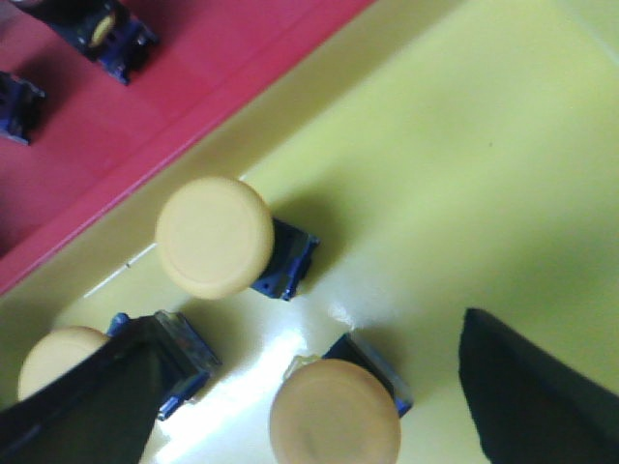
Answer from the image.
1. If the camera rolled a half turn around its lens axis, which side of the image would the red tray at (145, 98) be on, right or left?
Right
2. Suppose the picture is rotated 270 degrees clockwise. Is the red tray at (145, 98) then in the top or bottom half?
Bottom
3. If you stood beside the camera facing the same way as the lens, which side is the yellow tray at (465, 163) on, right or left?
Right
